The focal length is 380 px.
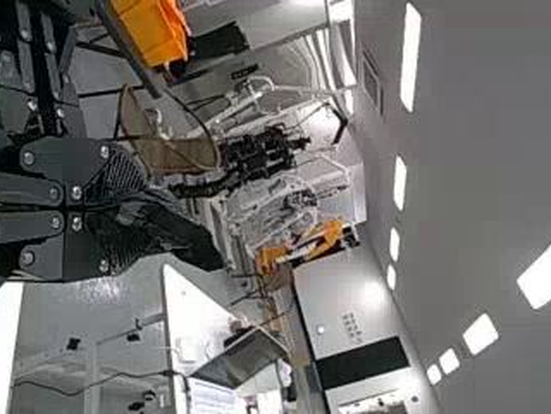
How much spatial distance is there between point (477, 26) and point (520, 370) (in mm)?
3493

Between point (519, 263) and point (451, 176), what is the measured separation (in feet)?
3.762

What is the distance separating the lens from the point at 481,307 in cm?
450.4

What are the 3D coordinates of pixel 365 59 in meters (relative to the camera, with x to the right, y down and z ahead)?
(1.326, -2.171, 5.507)

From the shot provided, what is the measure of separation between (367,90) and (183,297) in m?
5.436

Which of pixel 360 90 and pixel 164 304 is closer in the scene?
pixel 164 304

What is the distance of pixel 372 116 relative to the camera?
20.395ft

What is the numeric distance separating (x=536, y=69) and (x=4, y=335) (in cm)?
291.2

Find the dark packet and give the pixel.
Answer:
(185, 237)

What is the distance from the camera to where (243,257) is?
548.1 centimetres

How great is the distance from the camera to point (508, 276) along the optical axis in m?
3.602

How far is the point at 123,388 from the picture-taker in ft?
6.168

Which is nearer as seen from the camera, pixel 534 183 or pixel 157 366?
pixel 157 366

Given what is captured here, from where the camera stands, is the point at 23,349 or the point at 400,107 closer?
the point at 23,349

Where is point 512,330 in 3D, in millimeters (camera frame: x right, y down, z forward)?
(2457, 1282, 3914)

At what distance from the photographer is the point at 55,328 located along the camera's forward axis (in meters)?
1.613

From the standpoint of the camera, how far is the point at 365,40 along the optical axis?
530.0 cm

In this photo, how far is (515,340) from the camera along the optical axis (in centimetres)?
389.9
